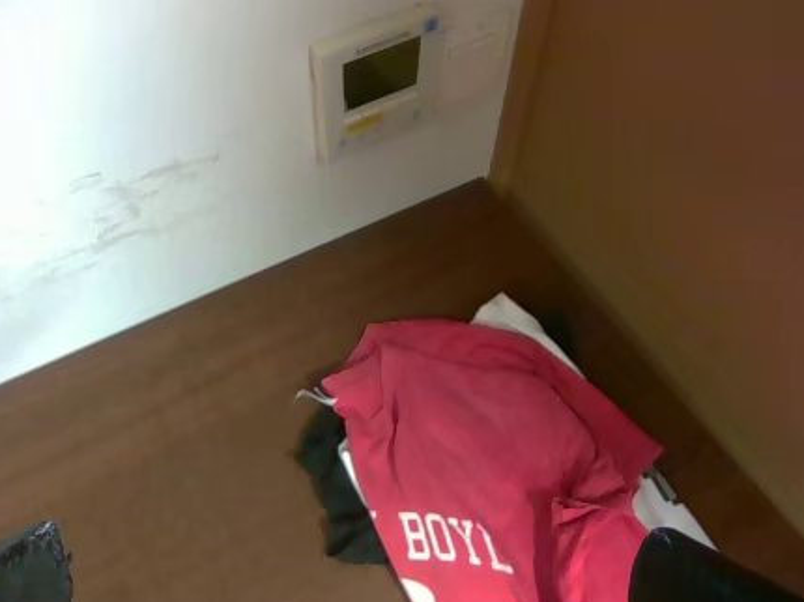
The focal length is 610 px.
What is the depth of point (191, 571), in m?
0.547
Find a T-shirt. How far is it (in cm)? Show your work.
Pixel: (500, 457)
Opposite edges: (365, 496), (631, 496)
Size in pixels = 631 - 365 = 266 px
Physical size ≈ 23.7 cm
Depth = focal length · physical size / size in pixels = 610 · 23.7 / 266 = 54.3 cm
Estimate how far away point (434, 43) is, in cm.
57.1
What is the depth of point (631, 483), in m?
0.552
